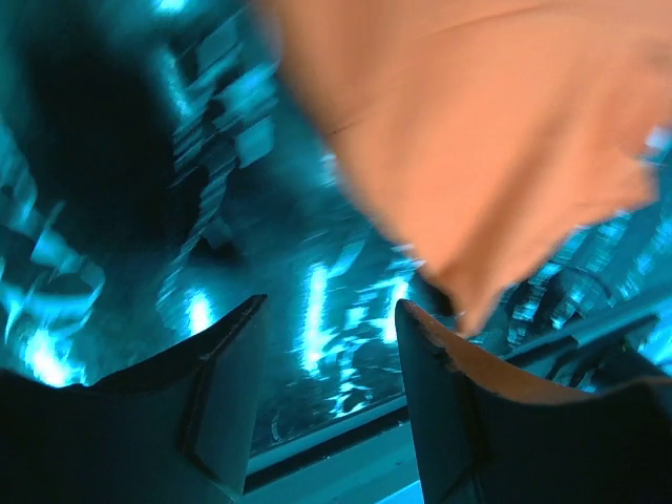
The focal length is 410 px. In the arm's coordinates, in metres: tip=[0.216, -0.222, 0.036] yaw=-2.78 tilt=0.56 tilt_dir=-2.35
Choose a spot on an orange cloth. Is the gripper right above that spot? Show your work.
Orange cloth: pixel (486, 125)
Spot straight below the gripper: (299, 267)
Error right in the image ~ 0.083 m
Error up in the image ~ 0.049 m
Image right, in the arm's axes = (cos(yaw), sin(yaw)) = (cos(-2.78), sin(-2.78)) = (-0.935, -0.354)
Image up, in the arm's axes = (-sin(yaw), cos(yaw)) = (0.354, -0.935)
Move = error right * image right + error up * image up = 0.083 * (-0.935, -0.354) + 0.049 * (0.354, -0.935) = (-0.060, -0.075) m
Target = tip + move = (0.216, -0.222) + (-0.060, -0.075) = (0.156, -0.297) m
Distance to move = sqrt((-0.060)**2 + (-0.075)**2) = 0.096 m
Lined up (within 0.02 m)? 0.096 >= 0.02, so no
